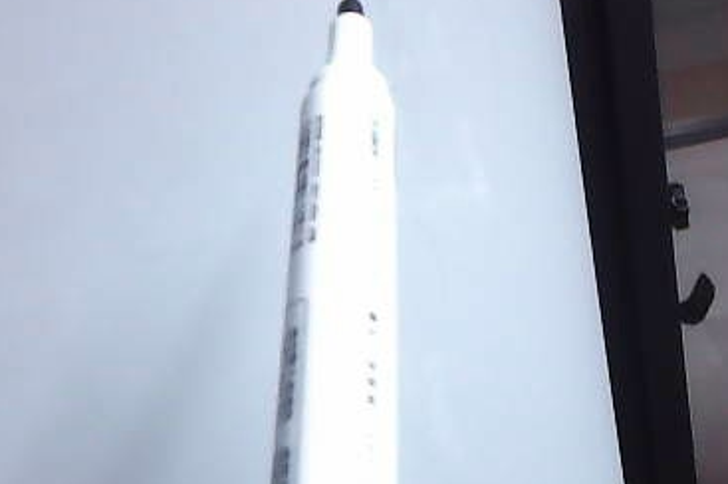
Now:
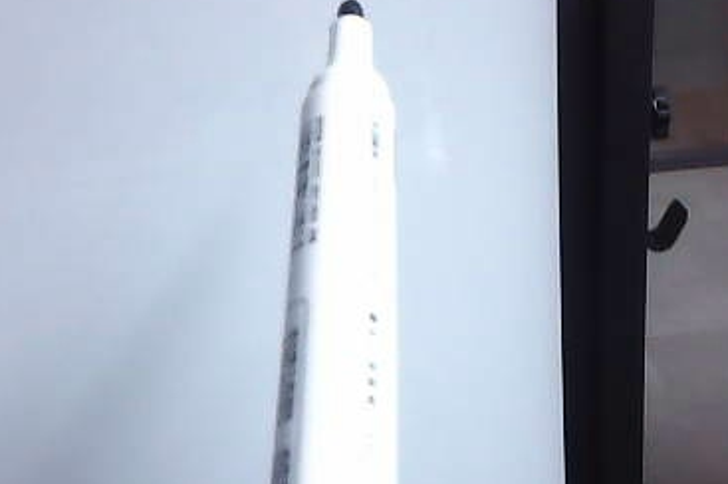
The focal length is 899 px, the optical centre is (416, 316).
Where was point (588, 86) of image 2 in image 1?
[609, 200]
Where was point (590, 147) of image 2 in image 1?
[616, 250]
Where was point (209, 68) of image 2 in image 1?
[276, 221]
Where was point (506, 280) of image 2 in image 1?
[554, 366]
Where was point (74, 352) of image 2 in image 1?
[182, 464]
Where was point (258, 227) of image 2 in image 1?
hidden
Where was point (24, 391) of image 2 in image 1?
out of view
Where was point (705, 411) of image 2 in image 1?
out of view
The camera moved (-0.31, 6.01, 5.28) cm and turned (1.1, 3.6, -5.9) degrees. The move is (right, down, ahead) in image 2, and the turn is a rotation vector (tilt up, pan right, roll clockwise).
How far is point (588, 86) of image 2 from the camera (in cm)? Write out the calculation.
Same point in image 1: (609, 200)
Lens distortion: small
With the camera's turn undone = (609, 200) rotated by (-1.1, -3.6, 5.9) degrees = (560, 236)
Parallax in y = 236 - 86 = 150 px
Pixels from centre = 236 - 316 = -80 px
Depth = (focal length × move down - pixels from centre × move ahead) / parallax = (899 × 6.01 - (-80) × 5.28) / 150 = (5402.99 - (-422.4)) / 150 = 5825.39 / 150 = 38.8 cm
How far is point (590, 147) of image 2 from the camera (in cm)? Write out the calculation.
Same point in image 1: (616, 250)
Lens distortion: small
With the camera's turn undone = (616, 250) rotated by (-1.1, -3.6, 5.9) degrees = (562, 286)
Parallax in y = 286 - 147 = 139 px
Pixels from centre = 286 - 316 = -30 px
Depth = (focal length × move down - pixels from centre × move ahead) / parallax = (899 × 6.01 - (-30) × 5.28) / 139 = (5402.99 - (-158.4)) / 139 = 5561.39 / 139 = 40.0 cm
